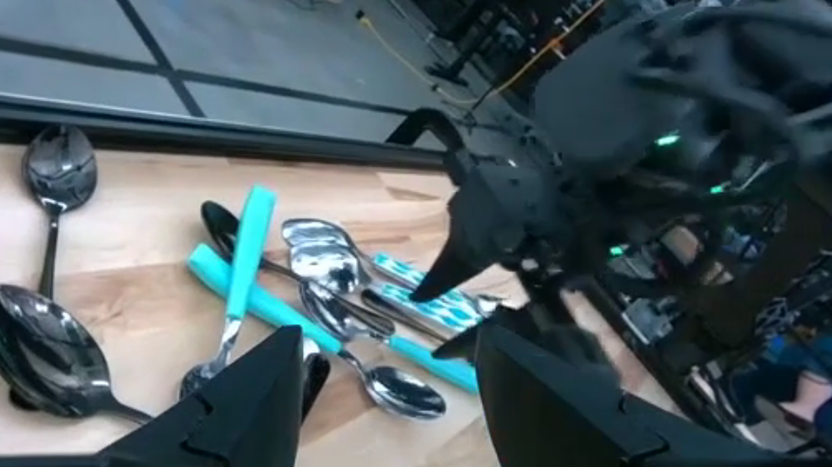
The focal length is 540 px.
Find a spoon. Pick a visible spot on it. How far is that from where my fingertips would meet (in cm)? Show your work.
Where the fingertips would meet: at (391, 351), depth ≈ 11.0 cm
Spoon: at (43, 350), depth ≈ 21.7 cm
Ahead = object depth − fingertip depth = 21.7 − 11.0 = 10.7 cm
Right of the fingertips ≈ -13.2 cm
Down from the fingertips ≈ 1.9 cm
Distance = √(ahead² + right² + down²) = √(10.7² + (-13.2)² + 1.9²) = 17.1 cm
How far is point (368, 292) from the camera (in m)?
0.42
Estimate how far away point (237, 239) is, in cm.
33.9
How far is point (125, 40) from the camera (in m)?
2.07
